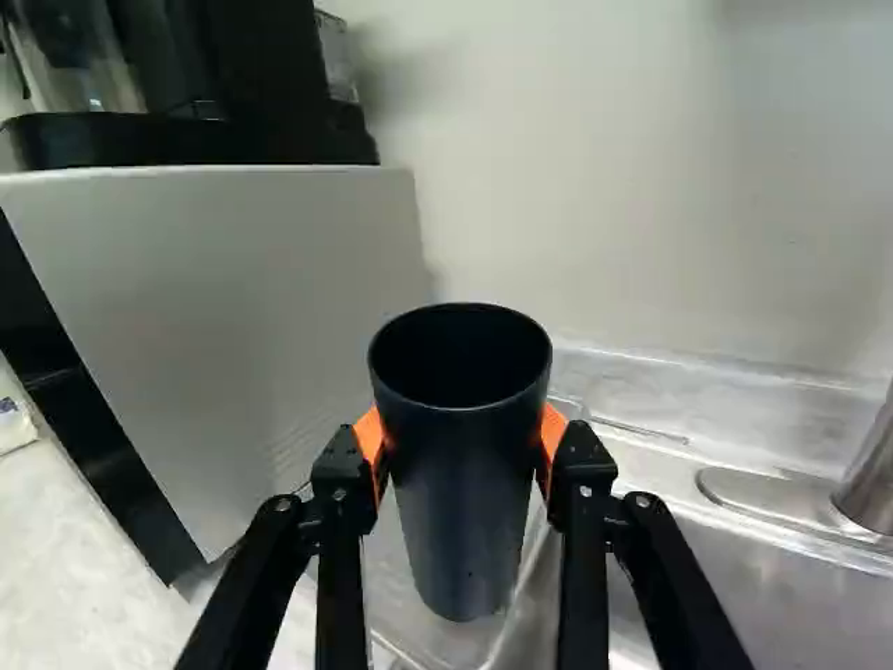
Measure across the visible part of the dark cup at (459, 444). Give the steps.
Real span ≈ 15.7 cm
Opposite edges: (459, 303), (459, 620)
Span in pixels = 620 - 303 = 317 px
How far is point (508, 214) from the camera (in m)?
0.437
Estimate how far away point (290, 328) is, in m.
0.301
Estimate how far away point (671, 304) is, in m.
0.385
